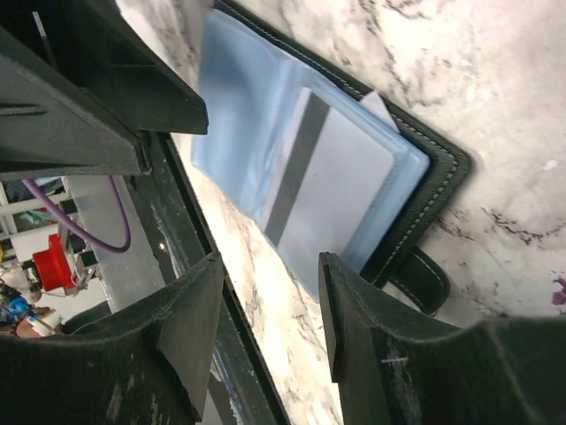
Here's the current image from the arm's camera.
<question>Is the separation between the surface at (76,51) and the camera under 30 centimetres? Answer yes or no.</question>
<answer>yes</answer>
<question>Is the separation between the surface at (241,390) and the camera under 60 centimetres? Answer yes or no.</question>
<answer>yes</answer>
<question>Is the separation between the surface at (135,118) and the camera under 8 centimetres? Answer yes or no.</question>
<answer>no</answer>
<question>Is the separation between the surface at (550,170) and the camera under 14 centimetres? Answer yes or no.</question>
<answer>yes</answer>
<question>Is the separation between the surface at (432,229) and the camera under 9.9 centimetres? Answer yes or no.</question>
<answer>no</answer>
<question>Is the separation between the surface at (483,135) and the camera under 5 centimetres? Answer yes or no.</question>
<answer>no</answer>
